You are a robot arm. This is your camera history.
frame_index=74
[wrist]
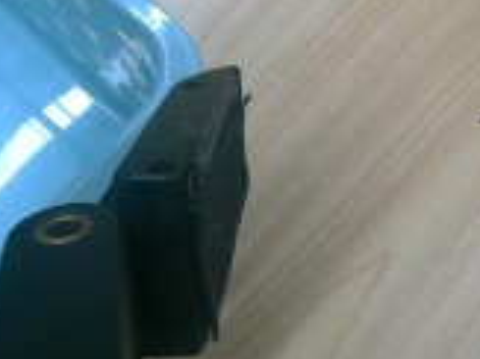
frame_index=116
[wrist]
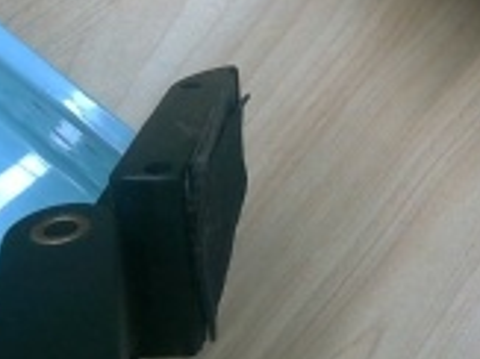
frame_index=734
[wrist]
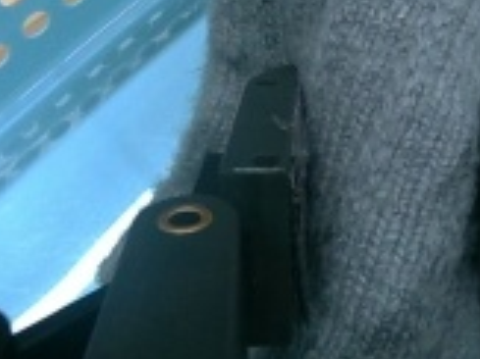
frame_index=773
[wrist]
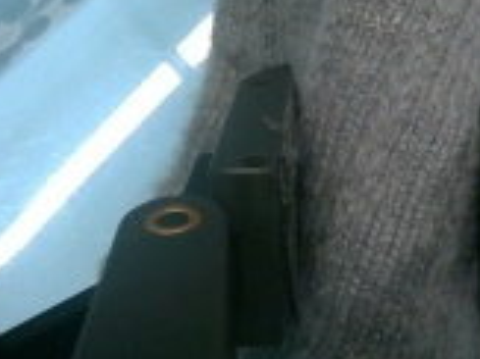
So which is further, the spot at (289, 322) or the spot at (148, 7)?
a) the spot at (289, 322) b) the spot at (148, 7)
b
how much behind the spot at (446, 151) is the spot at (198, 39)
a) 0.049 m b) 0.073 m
b
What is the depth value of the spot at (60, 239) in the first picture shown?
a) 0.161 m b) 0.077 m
b
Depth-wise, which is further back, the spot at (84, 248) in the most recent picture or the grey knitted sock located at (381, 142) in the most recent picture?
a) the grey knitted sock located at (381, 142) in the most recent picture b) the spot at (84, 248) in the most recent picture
b
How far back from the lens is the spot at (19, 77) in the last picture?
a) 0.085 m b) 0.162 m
b
